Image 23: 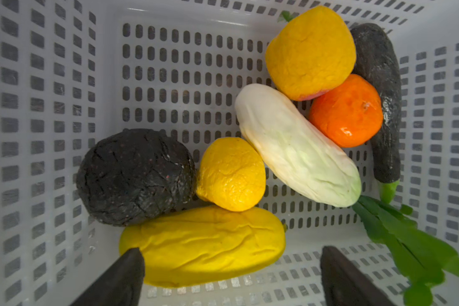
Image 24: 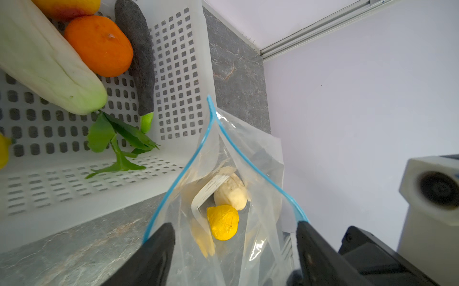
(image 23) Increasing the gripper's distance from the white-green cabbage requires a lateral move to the left.
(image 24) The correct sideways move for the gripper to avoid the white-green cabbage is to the right.
